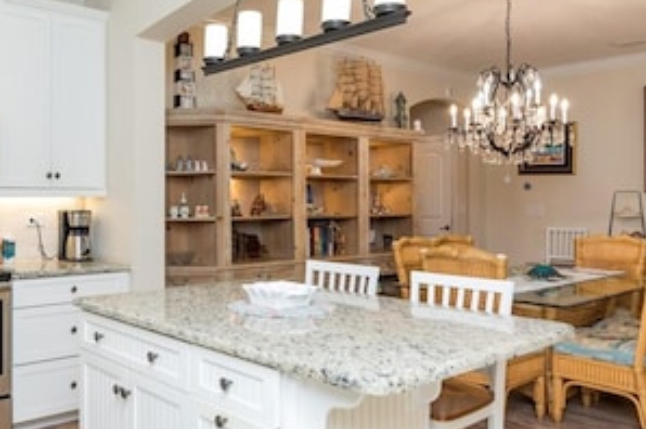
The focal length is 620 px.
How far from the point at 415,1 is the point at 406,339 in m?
3.46

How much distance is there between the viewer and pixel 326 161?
18.7 ft

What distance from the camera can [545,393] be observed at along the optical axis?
13.5 ft

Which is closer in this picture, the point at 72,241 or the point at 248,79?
the point at 72,241

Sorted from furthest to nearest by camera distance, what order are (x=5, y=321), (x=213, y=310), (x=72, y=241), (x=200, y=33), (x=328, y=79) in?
(x=328, y=79)
(x=200, y=33)
(x=72, y=241)
(x=5, y=321)
(x=213, y=310)

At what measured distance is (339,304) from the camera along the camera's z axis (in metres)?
2.36

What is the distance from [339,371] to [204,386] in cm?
54

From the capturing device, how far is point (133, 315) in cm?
204

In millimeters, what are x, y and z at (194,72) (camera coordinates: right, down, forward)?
(-989, -1072, 4565)

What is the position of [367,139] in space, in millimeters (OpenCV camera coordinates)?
(364, -686, 5791)

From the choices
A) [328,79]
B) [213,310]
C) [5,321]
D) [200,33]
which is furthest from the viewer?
[328,79]

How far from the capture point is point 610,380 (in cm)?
379

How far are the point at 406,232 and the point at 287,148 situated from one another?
1959 mm

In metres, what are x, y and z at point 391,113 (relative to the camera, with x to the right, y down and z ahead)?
(0.65, -1.04, 6.54)

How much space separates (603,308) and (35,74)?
423 cm

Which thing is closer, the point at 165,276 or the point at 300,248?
the point at 165,276

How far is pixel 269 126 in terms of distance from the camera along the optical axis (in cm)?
479

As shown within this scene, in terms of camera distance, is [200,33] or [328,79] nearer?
[200,33]

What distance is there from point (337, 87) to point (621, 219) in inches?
133

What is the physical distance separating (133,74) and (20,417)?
207cm

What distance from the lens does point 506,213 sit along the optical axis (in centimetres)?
774

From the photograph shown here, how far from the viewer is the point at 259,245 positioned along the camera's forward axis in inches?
195

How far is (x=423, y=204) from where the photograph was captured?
22.1ft
